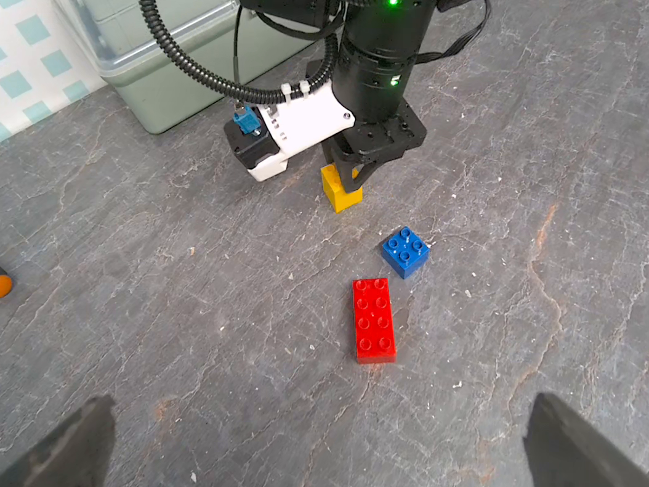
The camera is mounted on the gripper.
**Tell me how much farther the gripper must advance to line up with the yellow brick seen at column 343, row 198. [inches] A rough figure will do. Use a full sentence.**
The forward distance from the fingertips along the gripper's pointing direction to the yellow brick seen at column 343, row 198 is 12in.

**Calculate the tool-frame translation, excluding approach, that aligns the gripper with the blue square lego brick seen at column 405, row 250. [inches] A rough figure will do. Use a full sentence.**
It's 3in to the right and 5in down in the gripper's frame.

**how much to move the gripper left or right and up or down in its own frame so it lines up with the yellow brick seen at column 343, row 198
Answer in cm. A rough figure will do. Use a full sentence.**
It's 3cm to the right and 11cm down in the gripper's frame.

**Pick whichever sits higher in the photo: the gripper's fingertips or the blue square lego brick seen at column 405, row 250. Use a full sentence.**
The blue square lego brick seen at column 405, row 250 is higher in the photo.

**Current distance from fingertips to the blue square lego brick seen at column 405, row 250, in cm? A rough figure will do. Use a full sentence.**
The gap between the jaw tips and the blue square lego brick seen at column 405, row 250 is about 29cm.

